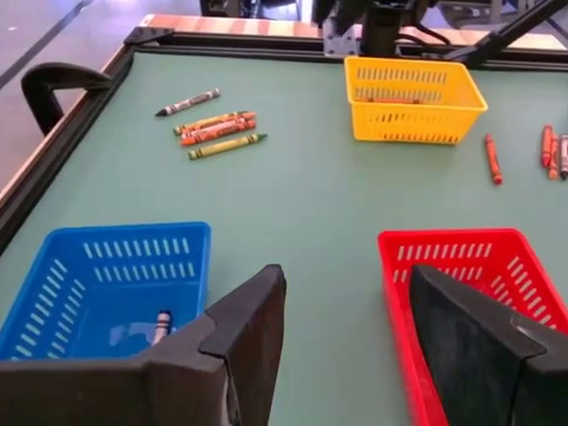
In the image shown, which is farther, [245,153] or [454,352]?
[245,153]

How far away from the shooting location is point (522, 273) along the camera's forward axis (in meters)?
0.27

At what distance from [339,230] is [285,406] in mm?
166

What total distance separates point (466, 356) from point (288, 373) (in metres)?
0.22

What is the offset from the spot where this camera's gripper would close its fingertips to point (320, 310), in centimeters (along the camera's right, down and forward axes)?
(1.1, 5.9, 19.9)

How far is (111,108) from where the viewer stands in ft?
1.65

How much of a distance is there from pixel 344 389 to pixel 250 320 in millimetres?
223

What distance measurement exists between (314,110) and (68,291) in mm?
348

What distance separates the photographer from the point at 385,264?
0.863 feet

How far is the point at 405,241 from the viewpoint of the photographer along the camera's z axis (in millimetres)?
284

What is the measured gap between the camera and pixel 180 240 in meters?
0.29

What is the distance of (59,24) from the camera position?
2.65m

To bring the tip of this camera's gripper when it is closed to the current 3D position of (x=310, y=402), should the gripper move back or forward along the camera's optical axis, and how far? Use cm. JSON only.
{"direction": "forward", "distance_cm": 15.0}

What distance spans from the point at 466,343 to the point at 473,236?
0.24m

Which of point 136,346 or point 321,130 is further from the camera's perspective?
point 321,130

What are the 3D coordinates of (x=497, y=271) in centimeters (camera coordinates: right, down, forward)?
(17.3, 4.7, 29.7)

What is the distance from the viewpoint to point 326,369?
0.27 meters

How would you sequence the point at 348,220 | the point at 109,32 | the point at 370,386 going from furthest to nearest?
1. the point at 109,32
2. the point at 348,220
3. the point at 370,386

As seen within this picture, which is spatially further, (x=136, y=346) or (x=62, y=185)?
(x=62, y=185)

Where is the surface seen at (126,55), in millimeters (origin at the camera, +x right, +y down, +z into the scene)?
(-230, -232, 579)

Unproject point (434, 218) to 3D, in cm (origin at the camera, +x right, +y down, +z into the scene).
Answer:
(15.2, 0.5, 37.4)

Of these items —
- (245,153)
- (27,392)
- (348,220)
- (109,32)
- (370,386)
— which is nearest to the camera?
(27,392)

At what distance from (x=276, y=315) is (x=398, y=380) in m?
0.22

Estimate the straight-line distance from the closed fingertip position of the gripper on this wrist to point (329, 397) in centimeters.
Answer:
18.7

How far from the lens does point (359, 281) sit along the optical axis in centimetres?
32.6

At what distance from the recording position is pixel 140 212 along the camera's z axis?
38.1 centimetres

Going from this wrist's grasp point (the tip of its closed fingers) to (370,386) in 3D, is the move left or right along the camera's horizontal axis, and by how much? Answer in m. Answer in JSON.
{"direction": "right", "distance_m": 0.043}
